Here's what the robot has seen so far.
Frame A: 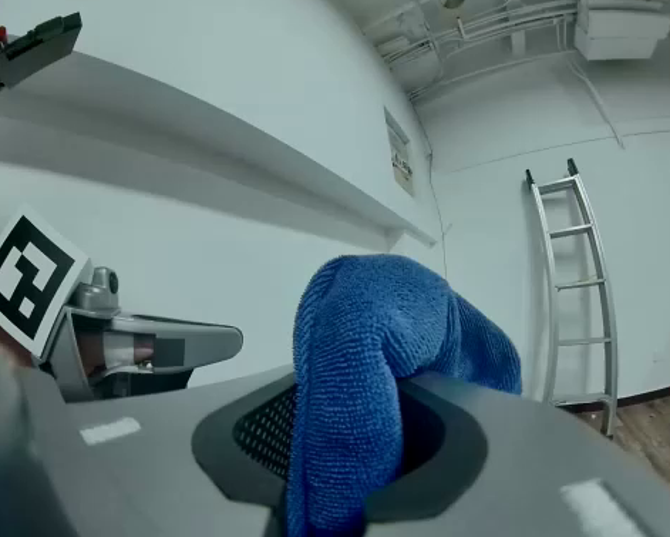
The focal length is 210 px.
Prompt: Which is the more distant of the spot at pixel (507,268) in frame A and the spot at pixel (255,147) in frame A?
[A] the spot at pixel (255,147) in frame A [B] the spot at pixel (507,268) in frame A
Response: [B]

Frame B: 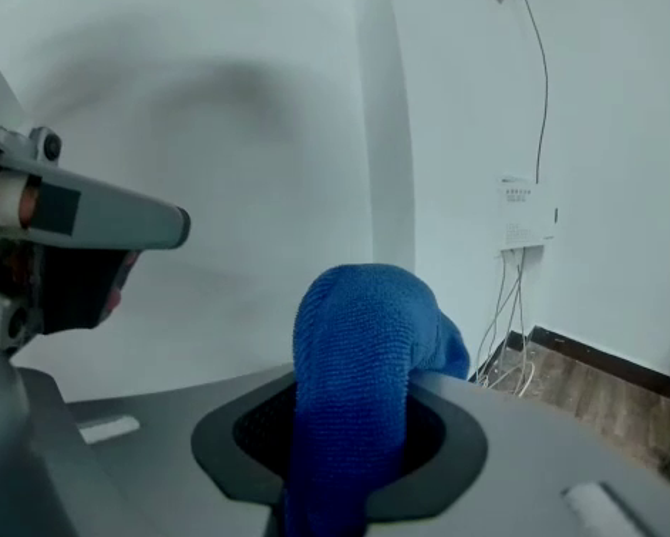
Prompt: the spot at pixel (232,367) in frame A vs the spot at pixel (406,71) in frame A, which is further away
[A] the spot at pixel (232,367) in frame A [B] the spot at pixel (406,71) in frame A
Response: [B]

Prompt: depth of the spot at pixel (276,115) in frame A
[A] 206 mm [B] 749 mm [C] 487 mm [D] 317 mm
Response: [C]

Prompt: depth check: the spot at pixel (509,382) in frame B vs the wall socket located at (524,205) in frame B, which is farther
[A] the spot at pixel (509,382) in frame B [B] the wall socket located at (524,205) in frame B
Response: [A]

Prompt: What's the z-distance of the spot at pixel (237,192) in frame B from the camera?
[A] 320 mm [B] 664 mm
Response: [A]

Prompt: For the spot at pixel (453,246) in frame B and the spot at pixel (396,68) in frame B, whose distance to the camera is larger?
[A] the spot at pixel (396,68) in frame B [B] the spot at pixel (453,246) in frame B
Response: [B]

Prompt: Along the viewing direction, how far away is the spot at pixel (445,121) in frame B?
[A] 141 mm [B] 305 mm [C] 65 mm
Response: [B]

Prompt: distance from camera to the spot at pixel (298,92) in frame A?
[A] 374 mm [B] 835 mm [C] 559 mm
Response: [C]

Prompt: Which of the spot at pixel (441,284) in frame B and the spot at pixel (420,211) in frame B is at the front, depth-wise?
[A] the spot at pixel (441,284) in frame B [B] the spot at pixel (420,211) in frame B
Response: [B]

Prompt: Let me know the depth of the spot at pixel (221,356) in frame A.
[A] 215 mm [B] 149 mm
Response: [B]

